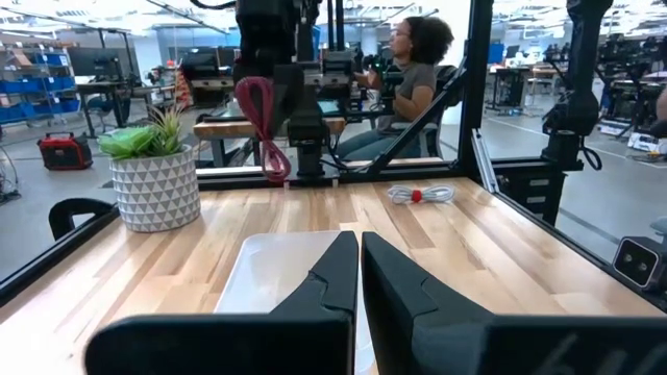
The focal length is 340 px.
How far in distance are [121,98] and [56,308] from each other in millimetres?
5099

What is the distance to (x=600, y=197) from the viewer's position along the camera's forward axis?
2692mm

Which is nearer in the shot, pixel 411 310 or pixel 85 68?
pixel 411 310

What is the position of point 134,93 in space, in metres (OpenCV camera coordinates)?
(-2.737, -1.324, 4.561)

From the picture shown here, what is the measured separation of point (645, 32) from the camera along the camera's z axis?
369.0cm

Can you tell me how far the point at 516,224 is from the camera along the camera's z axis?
1.780 feet

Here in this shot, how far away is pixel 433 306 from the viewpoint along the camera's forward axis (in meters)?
0.062

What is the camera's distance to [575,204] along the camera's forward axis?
8.498 feet

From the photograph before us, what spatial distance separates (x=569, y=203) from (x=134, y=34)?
17.721ft

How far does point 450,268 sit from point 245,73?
0.345m

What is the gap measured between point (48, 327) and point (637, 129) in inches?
203.73

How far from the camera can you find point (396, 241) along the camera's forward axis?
1.676 ft

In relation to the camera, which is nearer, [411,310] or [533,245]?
[411,310]

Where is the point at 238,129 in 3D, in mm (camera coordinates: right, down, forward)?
(-484, -301, 1673)

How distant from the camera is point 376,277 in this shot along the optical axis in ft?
0.271

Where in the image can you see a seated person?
(410, 78)

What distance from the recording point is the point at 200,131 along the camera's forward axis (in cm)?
167.3

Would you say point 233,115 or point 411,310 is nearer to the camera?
point 411,310
